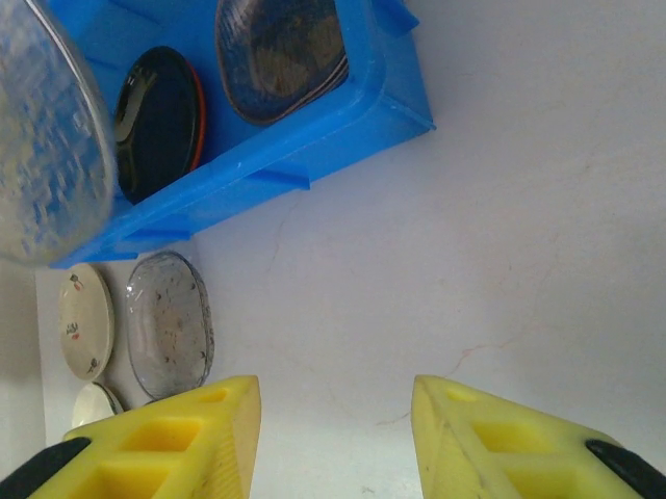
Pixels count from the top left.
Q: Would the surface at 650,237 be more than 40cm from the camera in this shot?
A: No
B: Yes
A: A
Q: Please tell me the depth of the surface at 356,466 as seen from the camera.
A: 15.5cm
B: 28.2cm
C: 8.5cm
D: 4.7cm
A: B
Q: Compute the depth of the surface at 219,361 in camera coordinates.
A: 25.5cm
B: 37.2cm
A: B
